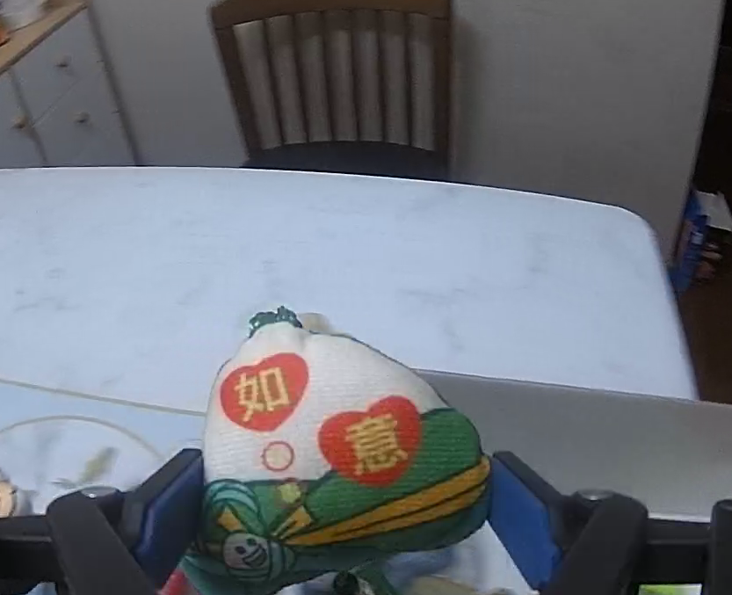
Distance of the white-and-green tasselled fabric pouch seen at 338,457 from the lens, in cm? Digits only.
12.5

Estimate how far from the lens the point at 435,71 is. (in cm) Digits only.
115.7

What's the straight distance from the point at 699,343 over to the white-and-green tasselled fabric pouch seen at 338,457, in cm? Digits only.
150.7

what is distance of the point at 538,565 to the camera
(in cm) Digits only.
10.4

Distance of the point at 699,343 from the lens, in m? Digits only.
1.404

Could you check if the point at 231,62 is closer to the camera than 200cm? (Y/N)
Y

